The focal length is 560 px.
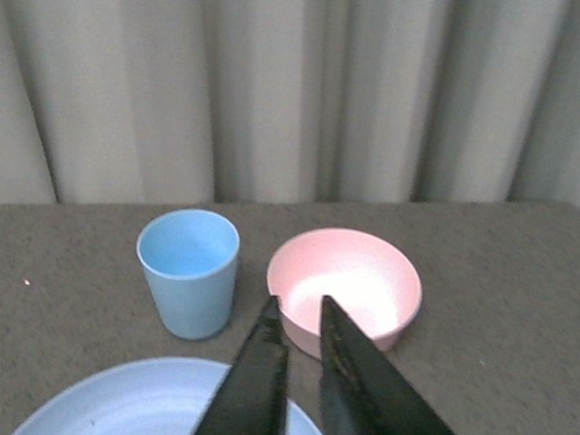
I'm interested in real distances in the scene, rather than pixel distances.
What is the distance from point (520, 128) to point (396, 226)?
15.6 cm

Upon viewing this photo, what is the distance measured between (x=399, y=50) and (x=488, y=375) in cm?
28.6

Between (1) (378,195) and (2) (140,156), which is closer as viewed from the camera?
(2) (140,156)

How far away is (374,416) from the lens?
0.073 meters

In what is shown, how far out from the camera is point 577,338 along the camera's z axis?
1.551 ft

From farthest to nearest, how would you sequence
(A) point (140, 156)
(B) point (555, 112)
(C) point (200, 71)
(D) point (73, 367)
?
(B) point (555, 112)
(A) point (140, 156)
(C) point (200, 71)
(D) point (73, 367)

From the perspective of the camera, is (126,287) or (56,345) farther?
(126,287)

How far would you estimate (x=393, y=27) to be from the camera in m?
0.503

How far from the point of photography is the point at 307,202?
23.99 inches

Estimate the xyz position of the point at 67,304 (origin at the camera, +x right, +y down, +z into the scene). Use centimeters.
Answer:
(-19.3, 7.6, 47.2)

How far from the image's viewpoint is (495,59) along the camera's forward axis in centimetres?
52.7

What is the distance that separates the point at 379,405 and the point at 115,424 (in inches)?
13.72

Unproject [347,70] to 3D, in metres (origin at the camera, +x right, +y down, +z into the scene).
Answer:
(0.057, -0.147, 0.551)

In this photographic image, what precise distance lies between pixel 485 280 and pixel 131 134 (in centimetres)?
35.9

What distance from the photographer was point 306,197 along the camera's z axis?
61.2 cm

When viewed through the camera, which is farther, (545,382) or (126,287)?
(126,287)

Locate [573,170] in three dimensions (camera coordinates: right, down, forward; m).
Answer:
(0.299, -0.050, 0.610)

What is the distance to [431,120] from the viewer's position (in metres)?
0.585

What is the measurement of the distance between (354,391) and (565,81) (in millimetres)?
583

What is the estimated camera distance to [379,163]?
0.594 meters

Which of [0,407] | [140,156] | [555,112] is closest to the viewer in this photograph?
[0,407]

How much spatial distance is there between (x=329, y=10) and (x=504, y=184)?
271 mm

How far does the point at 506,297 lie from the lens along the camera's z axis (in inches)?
19.94
